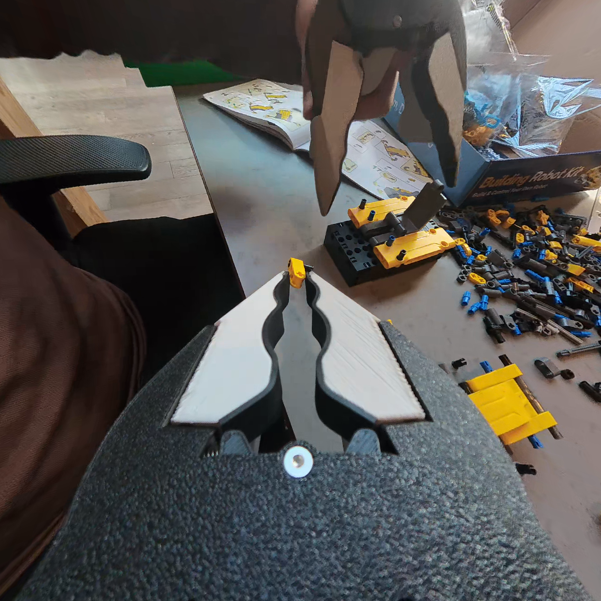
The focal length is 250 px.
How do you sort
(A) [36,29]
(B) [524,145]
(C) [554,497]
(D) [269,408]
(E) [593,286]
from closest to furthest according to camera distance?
(D) [269,408]
(C) [554,497]
(A) [36,29]
(E) [593,286]
(B) [524,145]

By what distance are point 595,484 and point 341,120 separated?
293 millimetres

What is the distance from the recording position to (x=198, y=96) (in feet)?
1.272

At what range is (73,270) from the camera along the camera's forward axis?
24.3 cm

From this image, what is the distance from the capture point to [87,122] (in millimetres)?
1529

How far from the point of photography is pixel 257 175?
0.987 feet

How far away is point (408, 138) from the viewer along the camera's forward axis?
234 mm

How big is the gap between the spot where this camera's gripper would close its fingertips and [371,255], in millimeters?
96

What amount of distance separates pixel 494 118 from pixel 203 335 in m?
0.448

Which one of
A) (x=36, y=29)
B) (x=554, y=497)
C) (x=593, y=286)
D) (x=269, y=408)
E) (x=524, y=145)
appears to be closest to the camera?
(x=269, y=408)

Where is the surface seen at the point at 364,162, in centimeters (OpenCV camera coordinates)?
(8.2, -17.6, 32.3)

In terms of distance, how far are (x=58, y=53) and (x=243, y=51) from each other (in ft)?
0.550

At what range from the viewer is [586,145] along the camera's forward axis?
341 millimetres

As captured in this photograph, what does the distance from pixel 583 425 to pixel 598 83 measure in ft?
1.499

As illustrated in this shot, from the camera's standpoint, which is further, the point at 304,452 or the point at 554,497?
the point at 554,497

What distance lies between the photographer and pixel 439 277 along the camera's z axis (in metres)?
0.244

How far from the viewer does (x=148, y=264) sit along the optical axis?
1.104 feet

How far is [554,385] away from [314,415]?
0.627 feet

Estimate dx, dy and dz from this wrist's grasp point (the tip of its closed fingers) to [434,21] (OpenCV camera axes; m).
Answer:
(0.090, -0.172, 0.016)

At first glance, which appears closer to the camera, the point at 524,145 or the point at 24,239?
the point at 24,239

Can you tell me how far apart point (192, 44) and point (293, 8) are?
9.1 centimetres

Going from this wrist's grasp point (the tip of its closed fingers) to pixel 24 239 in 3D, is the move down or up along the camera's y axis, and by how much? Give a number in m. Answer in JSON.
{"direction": "up", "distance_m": 0.036}

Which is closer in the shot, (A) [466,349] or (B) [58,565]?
(B) [58,565]

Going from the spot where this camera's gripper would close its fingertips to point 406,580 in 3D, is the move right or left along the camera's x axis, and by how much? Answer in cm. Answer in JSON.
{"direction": "right", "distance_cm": 1.6}

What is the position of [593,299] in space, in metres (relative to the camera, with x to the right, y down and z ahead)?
(0.275, -0.001, 0.237)

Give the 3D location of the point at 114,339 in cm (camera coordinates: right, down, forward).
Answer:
(-17.9, 3.7, 24.3)

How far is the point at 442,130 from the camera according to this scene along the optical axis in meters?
0.199
